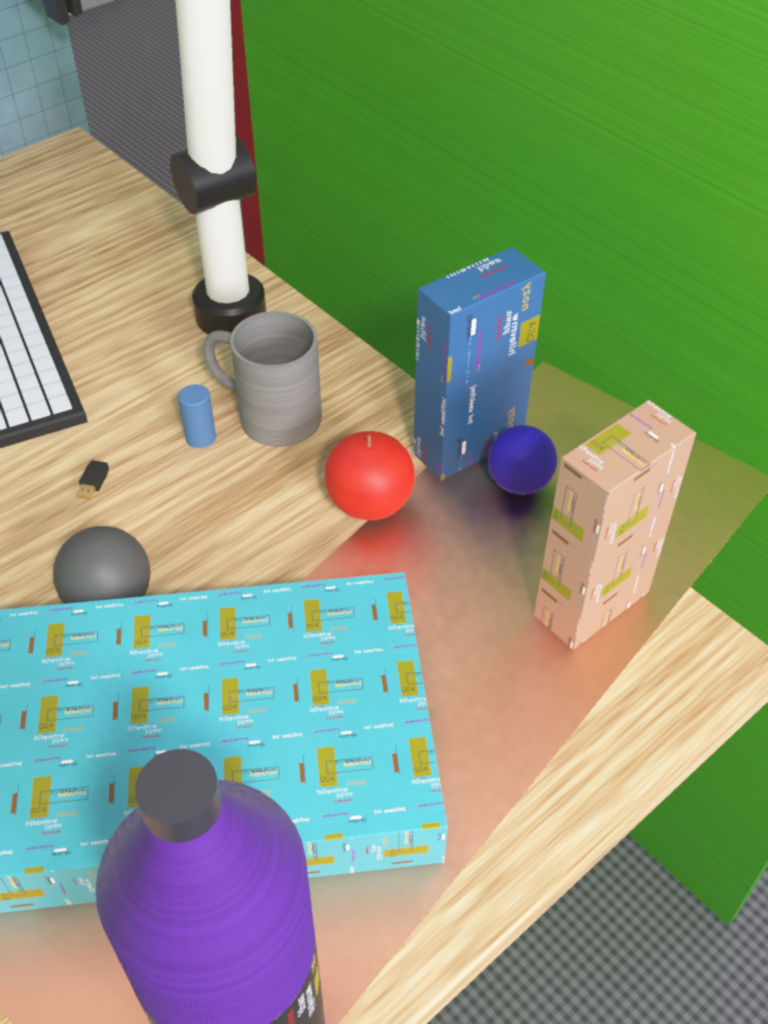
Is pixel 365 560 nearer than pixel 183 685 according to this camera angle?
No

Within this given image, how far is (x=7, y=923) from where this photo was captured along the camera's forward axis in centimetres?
68.6

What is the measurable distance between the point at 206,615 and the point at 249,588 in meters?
0.04

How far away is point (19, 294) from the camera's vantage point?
1.07 m

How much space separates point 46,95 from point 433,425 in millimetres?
684

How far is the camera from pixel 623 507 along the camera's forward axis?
72.1 cm

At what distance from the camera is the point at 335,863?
69.4cm

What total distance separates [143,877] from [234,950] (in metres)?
0.05

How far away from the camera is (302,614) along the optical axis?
2.554ft

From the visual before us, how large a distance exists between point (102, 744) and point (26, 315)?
1.649ft

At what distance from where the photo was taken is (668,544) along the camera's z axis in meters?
0.89

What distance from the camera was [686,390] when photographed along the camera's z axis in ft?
3.70

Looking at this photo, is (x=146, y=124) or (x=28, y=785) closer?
(x=28, y=785)

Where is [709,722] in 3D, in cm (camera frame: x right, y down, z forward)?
(22.9, 14.8, 78.2)

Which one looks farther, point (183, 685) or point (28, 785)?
point (183, 685)

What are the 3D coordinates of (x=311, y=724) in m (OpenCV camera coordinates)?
(-0.047, 0.138, 0.720)

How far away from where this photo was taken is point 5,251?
1.12m

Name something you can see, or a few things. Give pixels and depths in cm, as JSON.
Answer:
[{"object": "cylinder", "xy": [197, 415], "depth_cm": 92.9}, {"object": "ball", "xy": [101, 566], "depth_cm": 79.0}]
